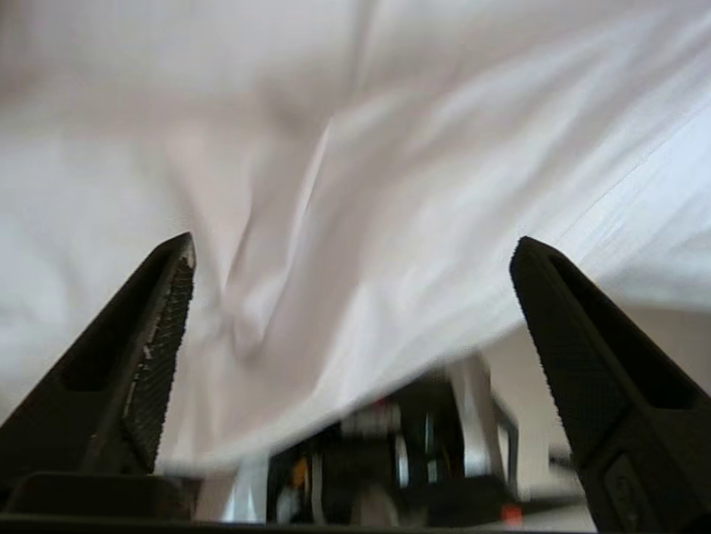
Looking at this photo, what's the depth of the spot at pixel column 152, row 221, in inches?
10.6 in
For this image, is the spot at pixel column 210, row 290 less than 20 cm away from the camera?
nope
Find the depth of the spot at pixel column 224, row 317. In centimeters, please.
28.0 cm
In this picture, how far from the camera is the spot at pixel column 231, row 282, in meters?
0.283 m
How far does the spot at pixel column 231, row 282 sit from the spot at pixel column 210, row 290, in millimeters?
13 mm
